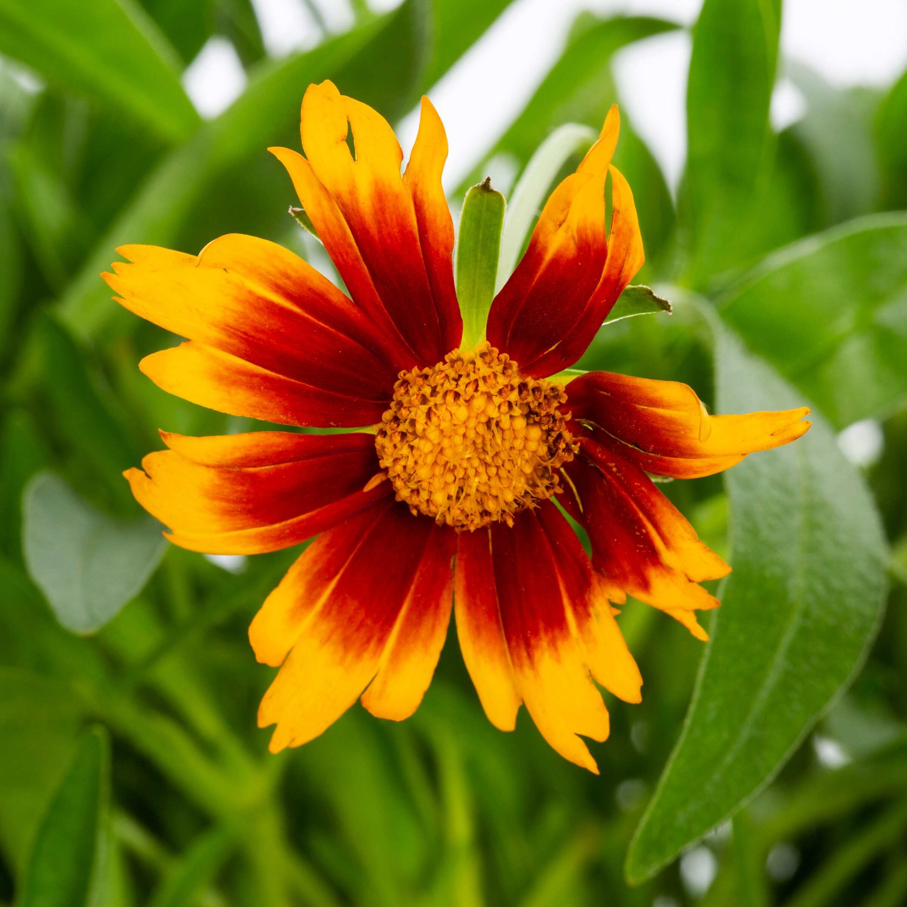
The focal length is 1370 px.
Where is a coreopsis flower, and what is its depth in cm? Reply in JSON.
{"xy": [431, 441], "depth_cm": 10.2}
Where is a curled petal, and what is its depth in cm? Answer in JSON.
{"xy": [386, 215], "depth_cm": 9.0}
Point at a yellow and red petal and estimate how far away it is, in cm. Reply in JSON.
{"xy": [260, 313], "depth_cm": 9.2}
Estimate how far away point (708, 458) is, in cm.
8.8
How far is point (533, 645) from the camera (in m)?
0.097
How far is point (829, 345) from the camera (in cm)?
12.1
